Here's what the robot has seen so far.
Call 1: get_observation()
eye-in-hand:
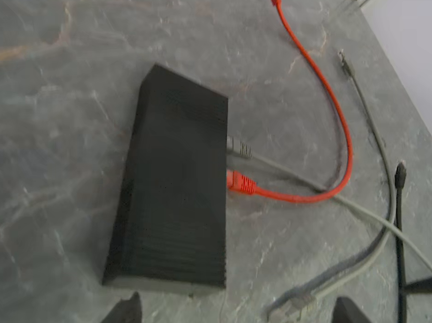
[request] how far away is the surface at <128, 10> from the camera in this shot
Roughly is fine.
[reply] 11 inches or so.
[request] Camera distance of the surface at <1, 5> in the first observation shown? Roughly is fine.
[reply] Maybe 8 inches.
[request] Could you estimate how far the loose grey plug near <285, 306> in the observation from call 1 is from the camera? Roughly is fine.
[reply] About 9 inches from the camera.
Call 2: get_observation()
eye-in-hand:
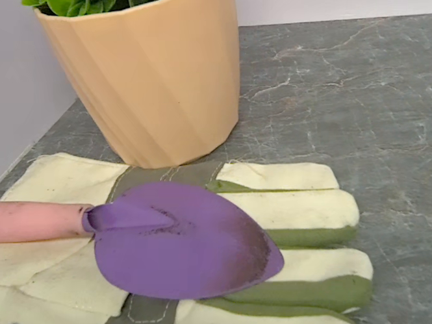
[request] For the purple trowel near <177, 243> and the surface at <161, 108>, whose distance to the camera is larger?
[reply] The surface at <161, 108> sits farther back.
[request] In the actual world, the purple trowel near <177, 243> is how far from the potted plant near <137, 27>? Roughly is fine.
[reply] I get 4 inches.
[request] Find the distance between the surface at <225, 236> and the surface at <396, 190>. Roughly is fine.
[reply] I'd say 4 inches.
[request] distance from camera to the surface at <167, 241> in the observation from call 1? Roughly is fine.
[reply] Somewhere near 7 inches.
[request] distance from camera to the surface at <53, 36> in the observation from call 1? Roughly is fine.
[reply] The depth is 9 inches.
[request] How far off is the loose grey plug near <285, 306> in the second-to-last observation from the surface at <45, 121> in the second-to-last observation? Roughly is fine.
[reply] I'd say 8 inches.
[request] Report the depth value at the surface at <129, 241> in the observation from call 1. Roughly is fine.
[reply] It's roughly 7 inches from the lens.
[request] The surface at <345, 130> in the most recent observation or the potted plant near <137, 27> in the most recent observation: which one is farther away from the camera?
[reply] The surface at <345, 130> in the most recent observation is the farther one.
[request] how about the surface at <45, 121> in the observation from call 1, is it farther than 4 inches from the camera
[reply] yes
